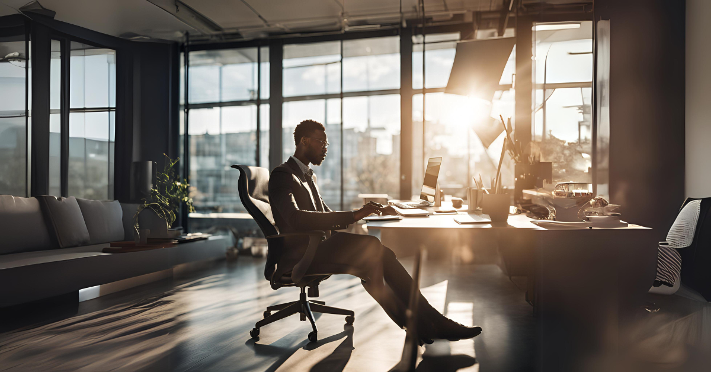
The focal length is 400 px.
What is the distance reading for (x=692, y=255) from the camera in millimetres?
3055

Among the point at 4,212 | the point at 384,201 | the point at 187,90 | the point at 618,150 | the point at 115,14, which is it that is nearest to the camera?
the point at 4,212

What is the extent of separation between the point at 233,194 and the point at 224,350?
5238 millimetres

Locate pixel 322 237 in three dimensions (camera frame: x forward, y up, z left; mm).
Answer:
(2363, -304, 199)

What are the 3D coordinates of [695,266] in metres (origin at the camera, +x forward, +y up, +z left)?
(3.03, -0.61, -2.59)

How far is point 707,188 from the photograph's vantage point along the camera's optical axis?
346 cm

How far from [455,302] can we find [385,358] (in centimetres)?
146

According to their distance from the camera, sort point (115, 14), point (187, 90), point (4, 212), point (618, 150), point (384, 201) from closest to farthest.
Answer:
point (4, 212)
point (115, 14)
point (618, 150)
point (384, 201)
point (187, 90)

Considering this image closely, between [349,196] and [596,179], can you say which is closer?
[596,179]

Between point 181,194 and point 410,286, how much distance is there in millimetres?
4417

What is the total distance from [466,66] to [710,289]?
9.74ft

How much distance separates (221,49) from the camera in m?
7.46

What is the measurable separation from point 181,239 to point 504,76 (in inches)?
213

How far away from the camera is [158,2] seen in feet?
18.0

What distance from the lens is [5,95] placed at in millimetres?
2412

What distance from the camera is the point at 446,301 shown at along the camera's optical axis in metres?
3.71

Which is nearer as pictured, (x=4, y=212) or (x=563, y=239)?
(x=563, y=239)

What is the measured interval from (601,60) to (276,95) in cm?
508

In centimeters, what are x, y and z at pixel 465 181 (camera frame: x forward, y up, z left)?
(654, 7, -180)

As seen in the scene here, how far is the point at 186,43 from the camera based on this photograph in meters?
7.31

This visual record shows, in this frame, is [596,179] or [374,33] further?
[374,33]

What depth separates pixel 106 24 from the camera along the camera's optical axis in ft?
9.41

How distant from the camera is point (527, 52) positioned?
5.90m
